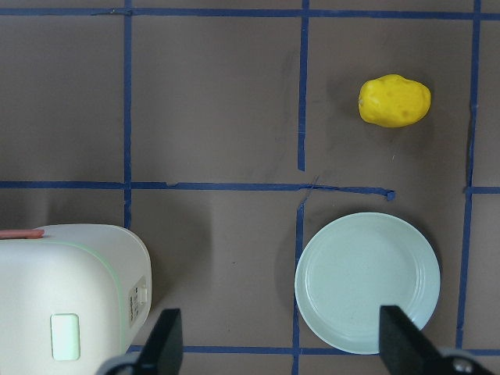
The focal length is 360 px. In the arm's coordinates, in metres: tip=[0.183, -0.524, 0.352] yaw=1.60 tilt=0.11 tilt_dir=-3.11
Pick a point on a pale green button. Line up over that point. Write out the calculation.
Pale green button: pixel (65, 327)
Spot straight below the gripper: (261, 227)
Gap right in the picture ~ -0.186 m
Gap up in the picture ~ -0.068 m
Picture right, in the arm's axes = (cos(yaw), sin(yaw)) = (cos(1.60), sin(1.60)) = (-0.029, 1.000)
Picture up, in the arm's axes = (-sin(yaw), cos(yaw)) = (-1.000, -0.029)
Move = gap right * picture right + gap up * picture up = -0.186 * (-0.029, 1.000) + (-0.068) * (-1.000, -0.029) = (0.073, -0.184) m
Goal = tip + move = (0.183, -0.524) + (0.073, -0.184) = (0.256, -0.708) m
Length of the move = sqrt(0.073**2 + (-0.184)**2) = 0.198 m
Lined up to begin with (within 0.02 m)? 0.198 >= 0.02, so no
